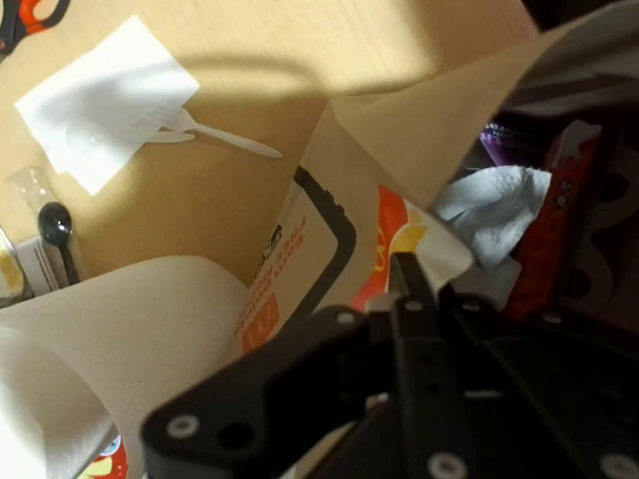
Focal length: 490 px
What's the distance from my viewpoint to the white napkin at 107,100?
As far as I can tell, the white napkin at 107,100 is 52.3 cm from the camera.
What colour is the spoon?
The spoon is black.
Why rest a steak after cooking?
Resting lets the juices settle so less is lost when the steak is cut.
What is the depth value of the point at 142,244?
The distance from the camera to the point at 142,244 is 53.7 cm.
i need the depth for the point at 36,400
In this image, the depth of the point at 36,400 is roughly 24.5 cm.
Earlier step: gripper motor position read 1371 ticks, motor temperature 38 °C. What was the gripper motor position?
1371 ticks
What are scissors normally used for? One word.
Cutting
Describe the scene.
A black gripper is holding or touching a brown paper bag with red and yellow printing. A light wooden surface holds a white napkin, white plastic cutlery, a black spoon and part of a pair of scissors with orange on the handle. A white paper roll is at the lower left, and a crumpled white napkin and some wrappers are at the right.
